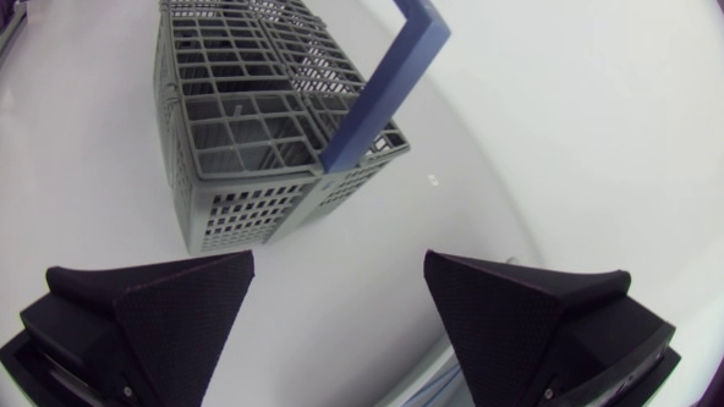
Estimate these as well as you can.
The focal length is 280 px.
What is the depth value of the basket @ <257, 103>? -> 13.4 centimeters
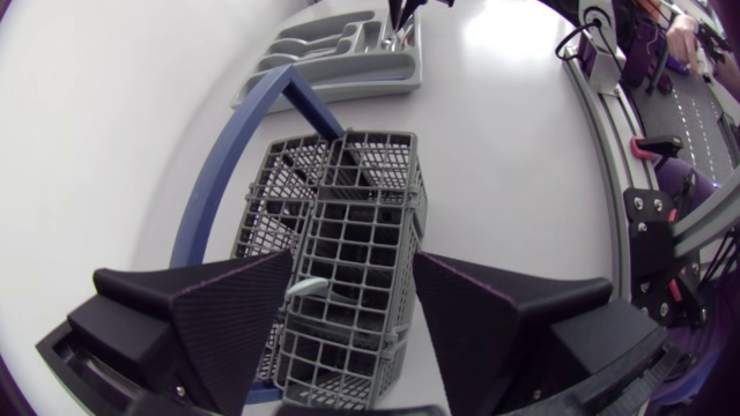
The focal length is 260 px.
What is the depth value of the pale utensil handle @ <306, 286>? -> 15.3 centimeters
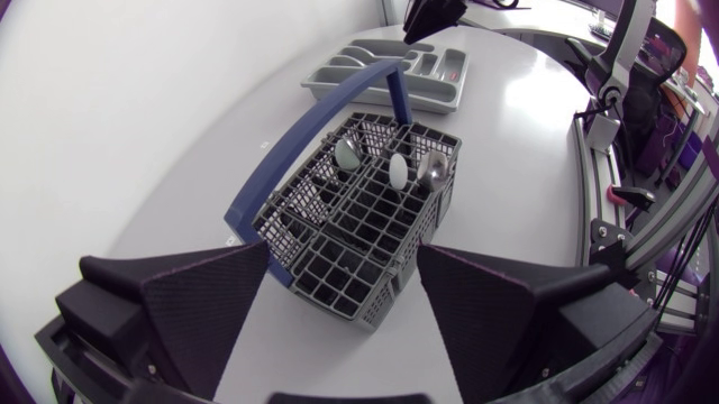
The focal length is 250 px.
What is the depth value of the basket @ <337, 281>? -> 19.6 centimeters
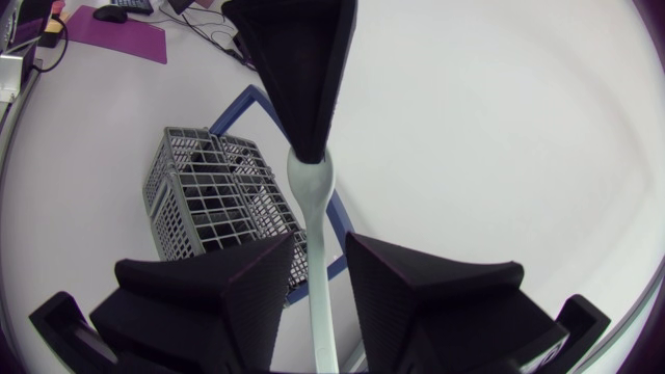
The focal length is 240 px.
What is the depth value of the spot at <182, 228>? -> 19.6 centimeters
